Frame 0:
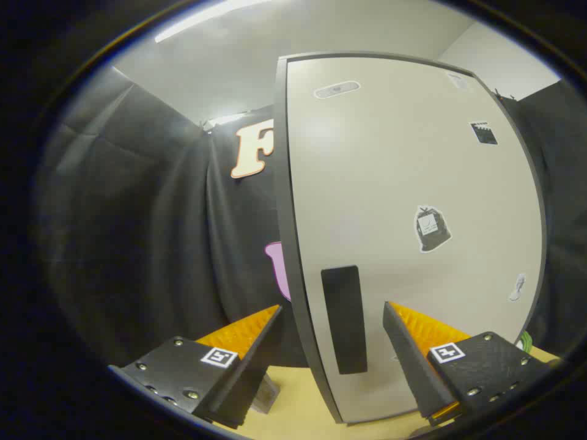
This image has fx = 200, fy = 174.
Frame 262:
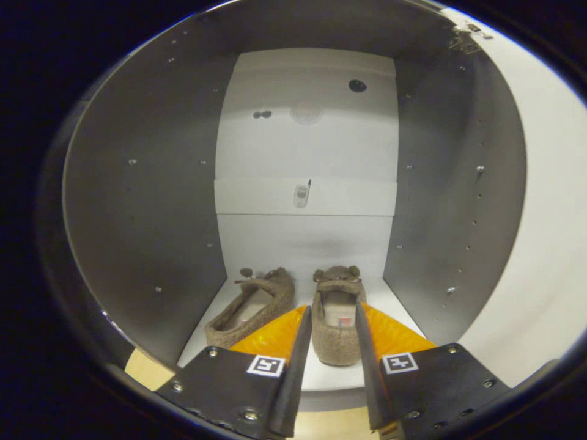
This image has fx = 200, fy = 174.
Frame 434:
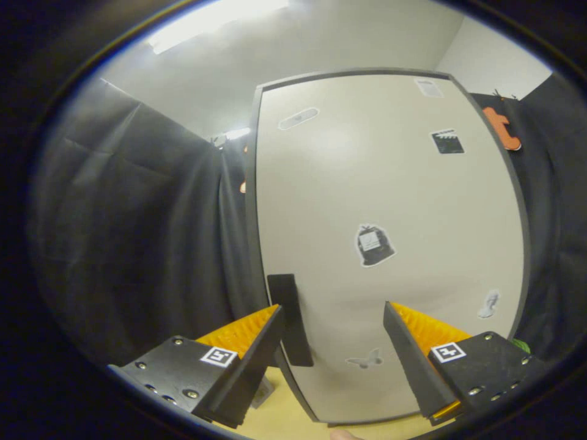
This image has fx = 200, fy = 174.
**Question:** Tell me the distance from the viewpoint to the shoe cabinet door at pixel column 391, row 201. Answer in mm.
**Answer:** 202

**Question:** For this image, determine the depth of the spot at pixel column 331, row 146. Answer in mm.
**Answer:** 236

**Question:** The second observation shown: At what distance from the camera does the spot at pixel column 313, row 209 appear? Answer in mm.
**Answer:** 418

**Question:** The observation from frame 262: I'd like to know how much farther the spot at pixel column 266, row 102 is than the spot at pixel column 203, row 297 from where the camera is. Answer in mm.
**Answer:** 50

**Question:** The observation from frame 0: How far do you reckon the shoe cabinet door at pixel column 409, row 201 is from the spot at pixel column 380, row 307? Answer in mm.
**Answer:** 102

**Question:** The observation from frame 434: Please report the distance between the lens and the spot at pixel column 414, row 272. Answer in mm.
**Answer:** 181

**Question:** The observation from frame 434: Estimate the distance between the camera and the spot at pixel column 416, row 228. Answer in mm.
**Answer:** 188

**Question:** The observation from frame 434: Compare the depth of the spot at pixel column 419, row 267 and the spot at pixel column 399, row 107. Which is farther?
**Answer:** spot at pixel column 399, row 107

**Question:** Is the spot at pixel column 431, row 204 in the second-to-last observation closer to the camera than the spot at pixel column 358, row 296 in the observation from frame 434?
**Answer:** nope

